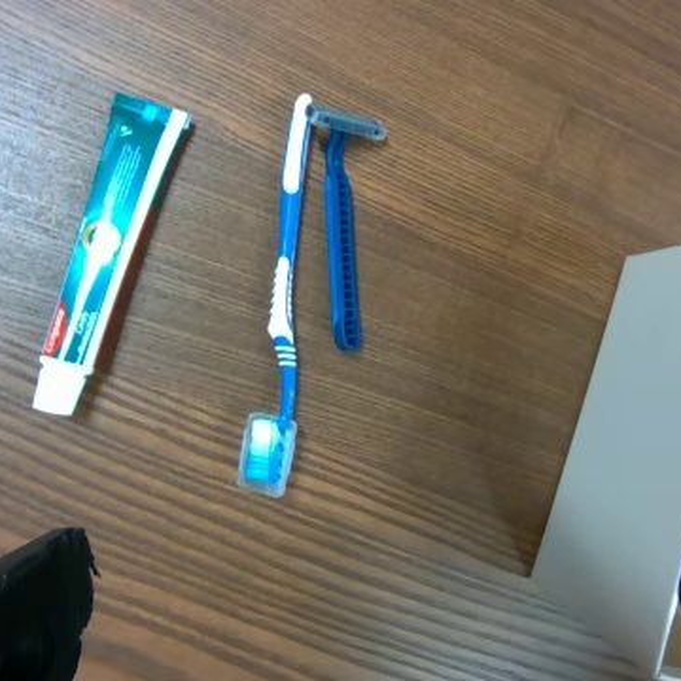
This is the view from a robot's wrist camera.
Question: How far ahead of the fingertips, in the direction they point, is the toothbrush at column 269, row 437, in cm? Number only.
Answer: 16.3

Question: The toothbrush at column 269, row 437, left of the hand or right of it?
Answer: left

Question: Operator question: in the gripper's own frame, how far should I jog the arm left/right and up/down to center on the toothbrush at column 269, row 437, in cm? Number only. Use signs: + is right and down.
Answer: -5.5, 9.1

